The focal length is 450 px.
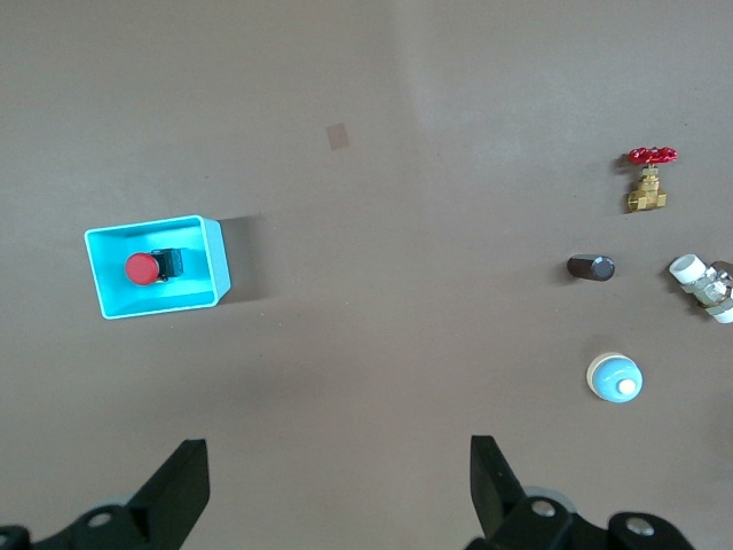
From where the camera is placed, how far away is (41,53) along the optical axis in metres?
0.553

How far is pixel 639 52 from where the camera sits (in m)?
0.534

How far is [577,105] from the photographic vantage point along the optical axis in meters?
0.545

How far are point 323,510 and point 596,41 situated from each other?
0.720 m

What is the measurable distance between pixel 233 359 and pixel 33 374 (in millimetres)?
287

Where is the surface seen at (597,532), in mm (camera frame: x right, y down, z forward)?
(53, 59, 103)

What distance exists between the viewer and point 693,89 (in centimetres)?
53.9

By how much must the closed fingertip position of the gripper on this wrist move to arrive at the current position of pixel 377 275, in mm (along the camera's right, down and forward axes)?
(20, -68, 422)

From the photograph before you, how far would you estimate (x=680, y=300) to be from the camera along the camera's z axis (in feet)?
1.903

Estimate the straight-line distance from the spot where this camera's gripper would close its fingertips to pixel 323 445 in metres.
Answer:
0.496

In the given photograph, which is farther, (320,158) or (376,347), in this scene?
(376,347)

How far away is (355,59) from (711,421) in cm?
67.7

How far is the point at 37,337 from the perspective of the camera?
0.611 m

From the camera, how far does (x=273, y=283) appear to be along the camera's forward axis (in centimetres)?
59.2

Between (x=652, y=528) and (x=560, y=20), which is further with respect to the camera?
(x=560, y=20)

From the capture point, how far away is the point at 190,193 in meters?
0.576

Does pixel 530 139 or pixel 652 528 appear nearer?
pixel 652 528

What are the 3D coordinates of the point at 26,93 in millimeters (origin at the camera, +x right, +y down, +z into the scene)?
(-437, -238, 561)

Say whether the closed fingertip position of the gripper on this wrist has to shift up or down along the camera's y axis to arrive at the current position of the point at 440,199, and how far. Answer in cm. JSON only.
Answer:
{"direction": "up", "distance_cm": 16.5}

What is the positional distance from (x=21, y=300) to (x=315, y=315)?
406mm

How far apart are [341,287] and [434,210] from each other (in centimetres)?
15.7

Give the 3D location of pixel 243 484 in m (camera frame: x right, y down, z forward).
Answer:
(-0.183, 0.296, 0.639)

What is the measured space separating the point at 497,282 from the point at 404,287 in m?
0.122

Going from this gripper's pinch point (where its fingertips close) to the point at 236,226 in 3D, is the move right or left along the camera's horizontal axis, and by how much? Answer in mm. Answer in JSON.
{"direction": "left", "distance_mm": 165}

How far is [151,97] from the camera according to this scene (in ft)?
1.832
